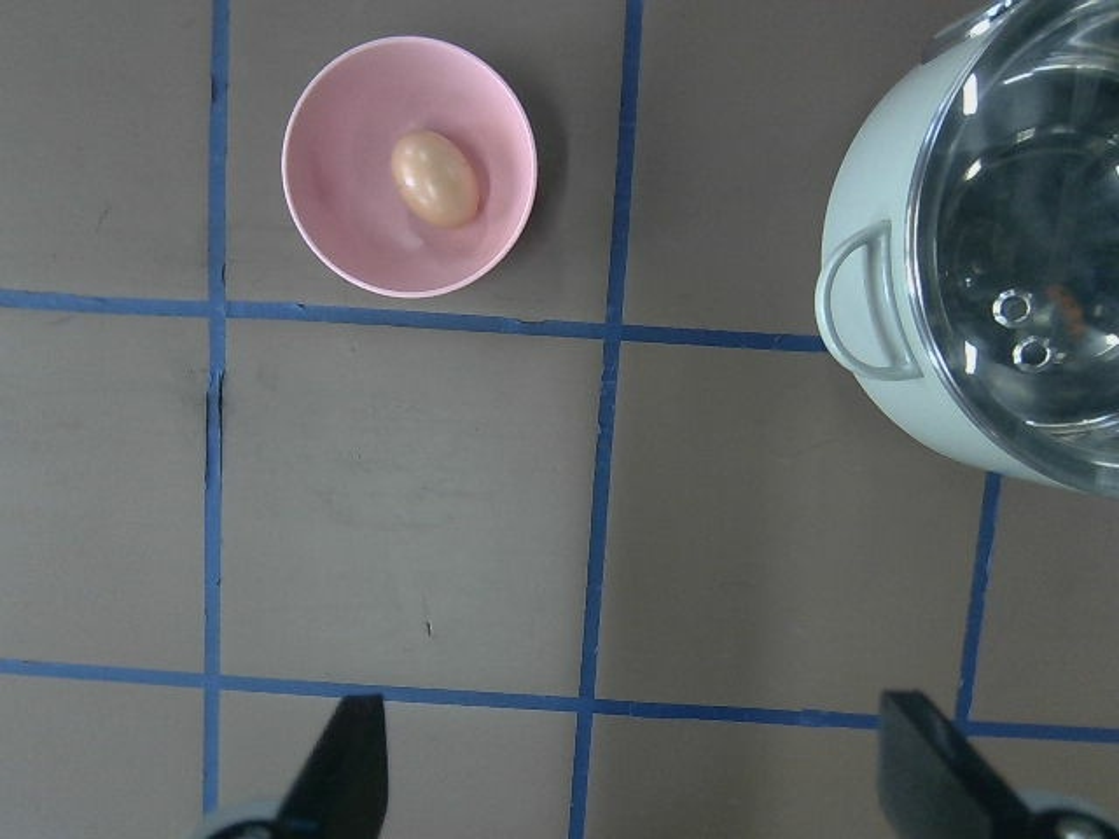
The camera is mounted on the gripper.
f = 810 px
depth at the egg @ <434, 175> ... 46.1 centimetres
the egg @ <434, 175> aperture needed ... 4.2 centimetres
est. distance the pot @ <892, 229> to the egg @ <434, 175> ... 24.9 centimetres
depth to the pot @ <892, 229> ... 35.8 centimetres
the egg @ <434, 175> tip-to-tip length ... 5.9 centimetres
